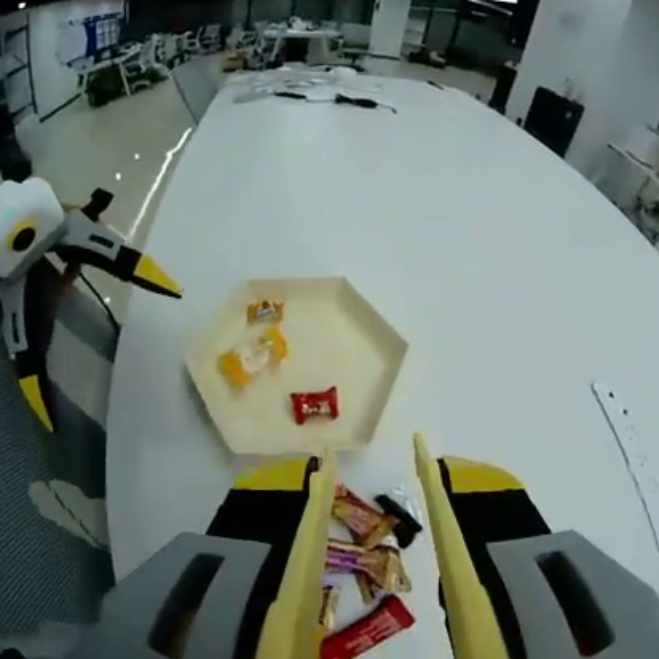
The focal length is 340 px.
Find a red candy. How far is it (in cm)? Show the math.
Location: (313, 404)
Edges: (292, 410), (338, 402)
Size in pixels = √((338 - 292)² + (410 - 402)²) = 47 px
Physical size ≈ 4.2 cm
Depth = focal length · physical size / size in pixels = 340 · 4.2 / 47 = 30.4 cm
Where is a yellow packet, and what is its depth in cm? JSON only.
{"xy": [254, 356], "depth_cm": 31.5}
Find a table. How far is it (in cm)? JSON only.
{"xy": [514, 241], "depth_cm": 56.5}
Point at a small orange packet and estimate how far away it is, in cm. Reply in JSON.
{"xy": [264, 308], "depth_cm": 35.7}
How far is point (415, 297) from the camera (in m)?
0.431
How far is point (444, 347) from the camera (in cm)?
38.8
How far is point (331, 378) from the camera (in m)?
0.332
